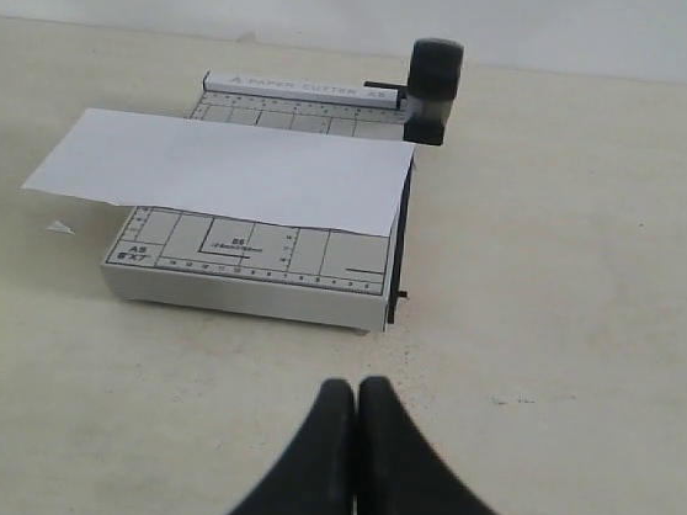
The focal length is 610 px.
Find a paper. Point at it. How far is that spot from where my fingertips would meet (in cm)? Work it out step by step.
Where the fingertips would meet: at (356, 419), depth ≈ 12.0 cm
Paper: at (293, 179), depth ≈ 43.2 cm
Ahead = object depth - fingertip depth = 43.2 - 12.0 = 31.2 cm
Right of the fingertips ≈ -4.6 cm
Down from the fingertips ≈ -8.8 cm
Straight-line distance = sqrt(ahead^2 + right^2 + down^2) = sqrt(31.2^2 + (-4.6)^2 + (-8.8)^2) = 32.7 cm
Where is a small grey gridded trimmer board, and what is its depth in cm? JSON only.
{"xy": [170, 256], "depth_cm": 37.9}
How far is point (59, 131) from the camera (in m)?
0.530
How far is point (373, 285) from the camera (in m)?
0.366
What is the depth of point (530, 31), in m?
0.589
